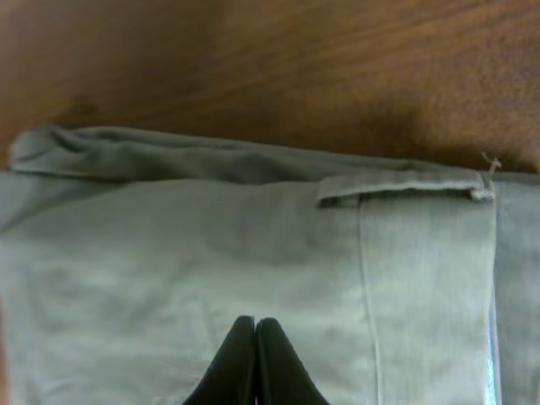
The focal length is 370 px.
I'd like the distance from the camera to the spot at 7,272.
9.1 in
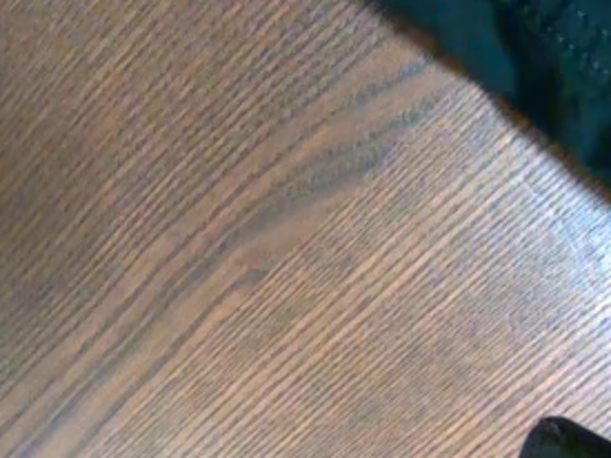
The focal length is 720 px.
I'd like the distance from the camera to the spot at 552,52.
7.4 in
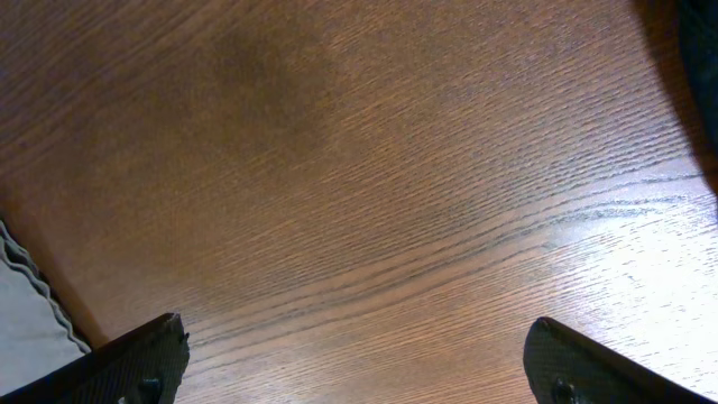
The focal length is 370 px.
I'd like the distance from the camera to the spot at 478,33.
6.5 in
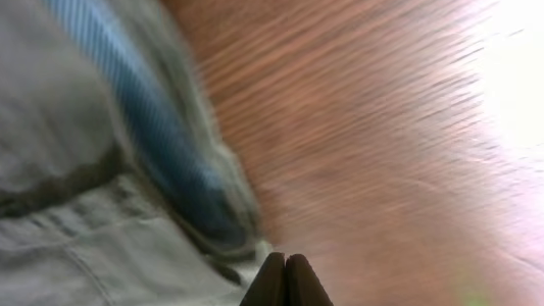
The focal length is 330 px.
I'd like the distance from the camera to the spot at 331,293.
5.5 in
